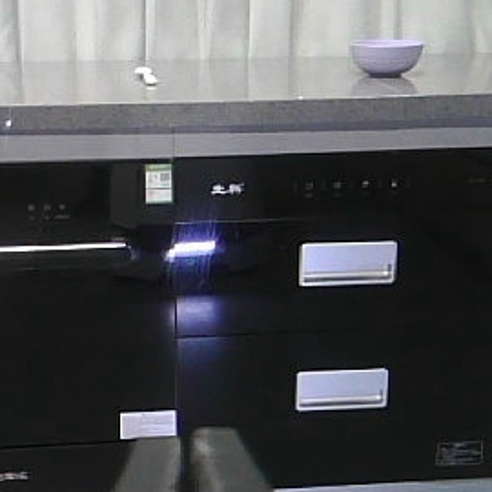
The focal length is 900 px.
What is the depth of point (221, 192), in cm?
145.0
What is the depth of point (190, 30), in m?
1.999
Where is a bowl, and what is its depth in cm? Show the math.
Position in the image: (385, 57)
Opposite edges: (352, 57), (418, 57)
Apparent span = 418 - 352 = 66 px
Actual span ≈ 11.4 cm
Distance from the camera = focal length * actual span / apparent span = 900 * 11.4 / 66 = 155.5 cm
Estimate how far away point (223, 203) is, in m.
1.456
